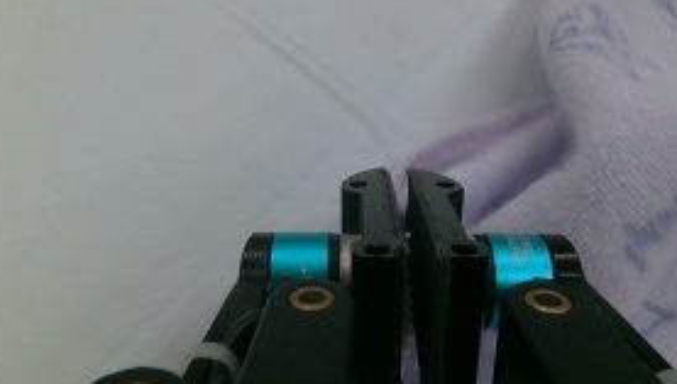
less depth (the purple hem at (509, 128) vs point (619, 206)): point (619, 206)
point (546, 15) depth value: 0.15 m
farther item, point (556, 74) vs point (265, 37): point (265, 37)
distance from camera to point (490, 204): 0.12 m
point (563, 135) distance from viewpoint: 0.12 m
